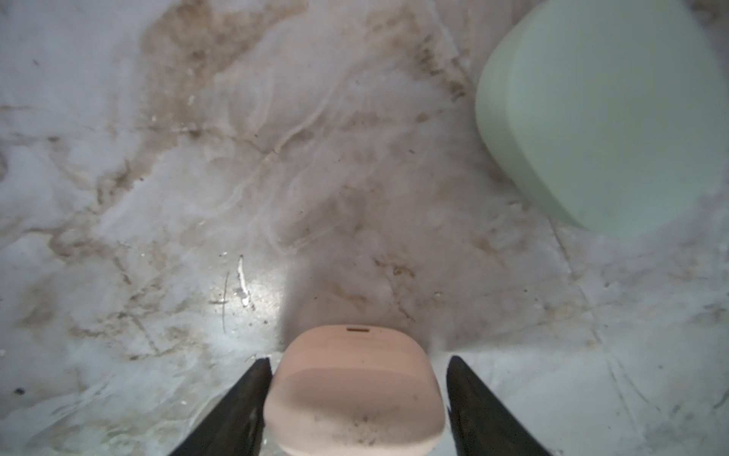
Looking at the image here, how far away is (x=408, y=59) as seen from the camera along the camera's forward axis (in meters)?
0.076

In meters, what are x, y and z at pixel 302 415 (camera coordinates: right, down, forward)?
(-0.018, 0.055, 0.079)

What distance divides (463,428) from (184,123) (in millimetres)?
128

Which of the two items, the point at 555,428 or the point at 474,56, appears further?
the point at 555,428

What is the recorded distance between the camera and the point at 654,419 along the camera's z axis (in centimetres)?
11.2

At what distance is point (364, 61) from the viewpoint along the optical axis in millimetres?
77

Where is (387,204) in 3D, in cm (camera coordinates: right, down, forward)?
(1.0, -0.7, 8.8)

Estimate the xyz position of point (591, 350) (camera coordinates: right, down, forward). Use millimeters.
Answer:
(94, 47, 103)

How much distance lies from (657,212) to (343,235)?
0.085 meters

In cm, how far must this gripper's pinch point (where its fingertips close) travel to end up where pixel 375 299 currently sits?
2.5

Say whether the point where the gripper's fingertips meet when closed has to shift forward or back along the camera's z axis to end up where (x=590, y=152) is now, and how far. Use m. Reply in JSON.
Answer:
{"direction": "back", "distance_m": 0.035}

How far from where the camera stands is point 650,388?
0.354 ft

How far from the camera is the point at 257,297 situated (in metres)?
0.099

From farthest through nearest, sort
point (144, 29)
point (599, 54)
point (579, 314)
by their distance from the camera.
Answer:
1. point (579, 314)
2. point (144, 29)
3. point (599, 54)

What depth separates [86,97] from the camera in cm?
8.0

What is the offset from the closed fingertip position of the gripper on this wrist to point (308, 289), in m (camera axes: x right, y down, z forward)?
(-0.019, -0.028, 0.003)

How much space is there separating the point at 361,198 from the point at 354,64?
1.52 inches

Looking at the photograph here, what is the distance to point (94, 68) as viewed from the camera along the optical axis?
0.078 m

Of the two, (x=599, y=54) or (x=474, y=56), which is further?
(x=474, y=56)

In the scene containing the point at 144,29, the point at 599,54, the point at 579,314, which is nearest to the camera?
the point at 599,54

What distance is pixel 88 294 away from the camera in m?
0.099

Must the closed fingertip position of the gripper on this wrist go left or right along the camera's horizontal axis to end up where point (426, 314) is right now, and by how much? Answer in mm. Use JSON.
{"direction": "right", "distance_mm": 27}

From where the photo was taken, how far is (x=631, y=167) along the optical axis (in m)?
0.060

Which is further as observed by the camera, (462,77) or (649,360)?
(649,360)

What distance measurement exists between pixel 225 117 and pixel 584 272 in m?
0.136

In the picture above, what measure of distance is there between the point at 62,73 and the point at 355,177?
9.5 centimetres

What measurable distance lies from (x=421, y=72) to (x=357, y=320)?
0.084 metres
